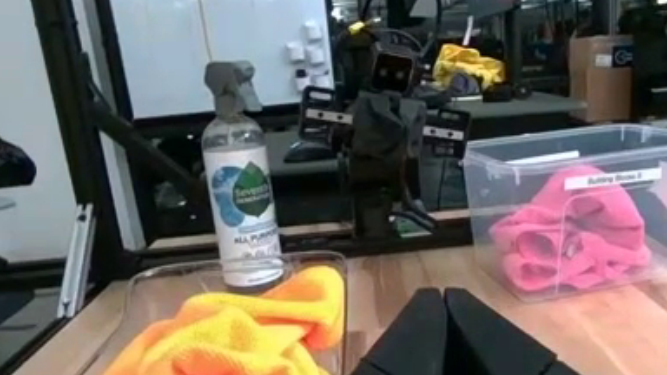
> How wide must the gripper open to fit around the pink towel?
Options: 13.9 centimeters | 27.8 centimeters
13.9 centimeters
